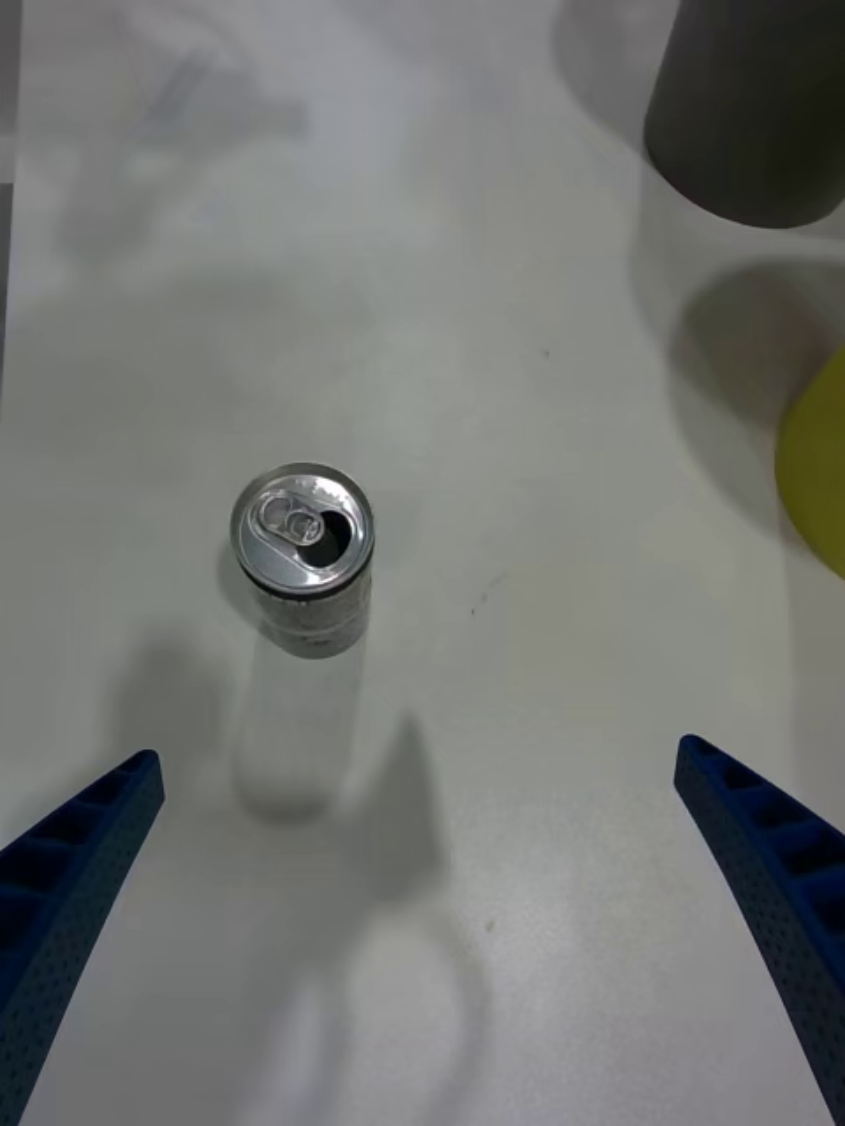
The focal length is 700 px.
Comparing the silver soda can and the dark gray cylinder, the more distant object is the dark gray cylinder.
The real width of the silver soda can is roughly 5 cm.
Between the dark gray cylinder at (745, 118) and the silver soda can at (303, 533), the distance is 39 cm.
